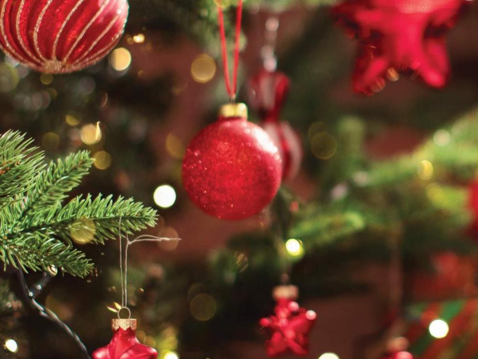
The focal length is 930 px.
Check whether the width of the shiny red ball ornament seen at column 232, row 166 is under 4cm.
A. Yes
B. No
B
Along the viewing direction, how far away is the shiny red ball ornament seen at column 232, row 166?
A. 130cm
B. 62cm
B
